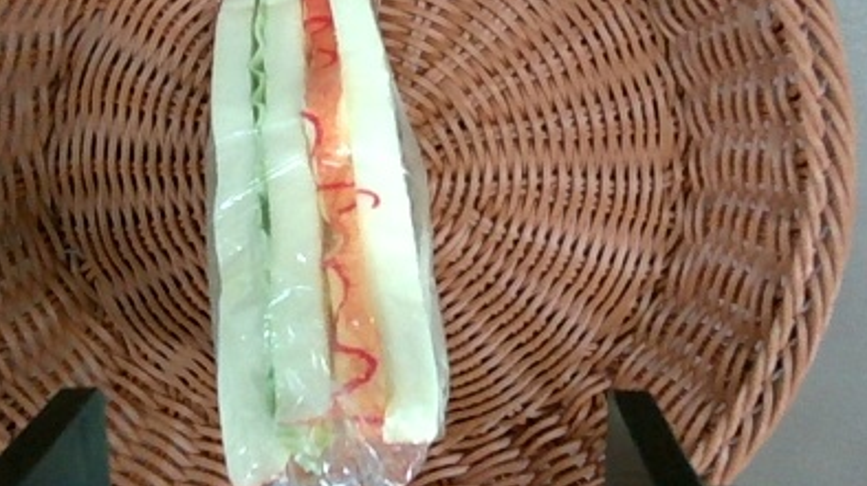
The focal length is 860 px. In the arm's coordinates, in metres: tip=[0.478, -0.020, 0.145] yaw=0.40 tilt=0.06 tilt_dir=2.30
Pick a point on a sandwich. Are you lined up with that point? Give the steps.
Sandwich: at (322, 232)
Where the gripper would land: (375, 345)
Offset right in the picture ≈ -0.014 m
Offset up in the picture ≈ 0.022 m
Picture right, in the arm's axes = (cos(yaw), sin(yaw)) = (cos(0.40), sin(0.40)) = (0.921, 0.389)
Picture up, in the arm's axes = (-sin(yaw), cos(yaw)) = (-0.389, 0.921)
Move = offset right · picture right + offset up · picture up = -0.014 · (0.921, 0.389) + 0.022 · (-0.389, 0.921) = (-0.021, 0.015) m
New position = tip + move = (0.478, -0.020) + (-0.021, 0.015) = (0.457, -0.005) m
Distance to move = √((-0.021)² + 0.015²) = 0.026 m
Lined up (within 0.02 m)? 0.026 ≥ 0.02, so no
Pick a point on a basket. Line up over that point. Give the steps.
Basket: at (641, 102)
Where the gripper would land: (375, 345)
Offset right in the picture ≈ 0.083 m
Offset up in the picture ≈ 0.047 m
Picture right, in the arm's axes = (cos(yaw), sin(yaw)) = (cos(0.40), sin(0.40)) = (0.921, 0.389)
Picture up, in the arm's axes = (-sin(yaw), cos(yaw)) = (-0.389, 0.921)
Move = offset right · picture right + offset up · picture up = 0.083 · (0.921, 0.389) + 0.047 · (-0.389, 0.921) = (0.058, 0.076) m
New position = tip + move = (0.478, -0.020) + (0.058, 0.076) = (0.536, 0.056) m
Distance to move = √(0.058² + 0.076²) = 0.096 m
Lined up before moving (within 0.02 m)? 0.096 ≥ 0.02, so no
